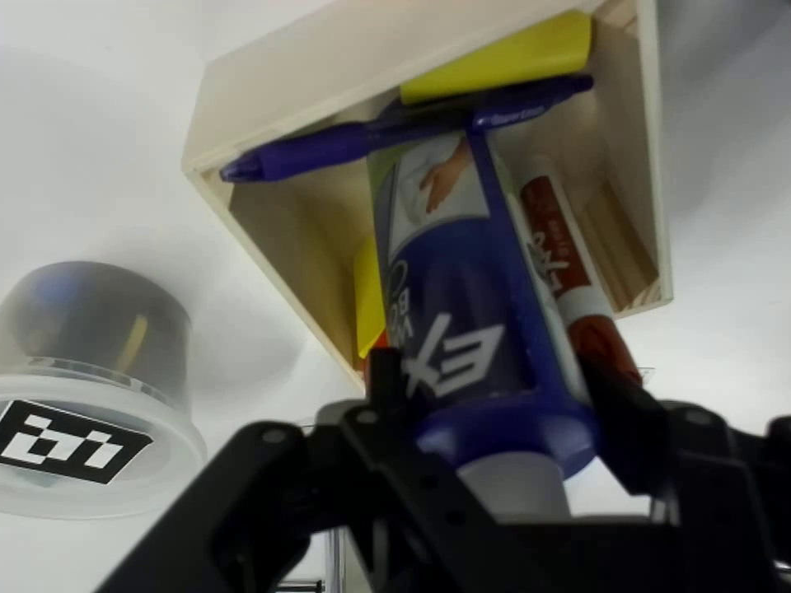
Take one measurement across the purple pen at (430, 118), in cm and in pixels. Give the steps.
Physical size ≈ 12.6 cm
Opposite edges: (223, 168), (593, 79)
Size in the image = sqrt((593 - 223)^2 + (168 - 79)^2) = 381 px
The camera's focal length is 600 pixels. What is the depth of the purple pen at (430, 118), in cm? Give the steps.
Depth = focal length * physical size / size in the image = 600 * 12.6 / 381 = 19.8 cm
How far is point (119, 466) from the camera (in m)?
0.27
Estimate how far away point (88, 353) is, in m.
0.23
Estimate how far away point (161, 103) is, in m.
0.22
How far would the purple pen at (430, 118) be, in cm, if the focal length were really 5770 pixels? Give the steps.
Depth = focal length * physical size / size in the image = 5770 * 12.6 / 381 = 190.8 cm
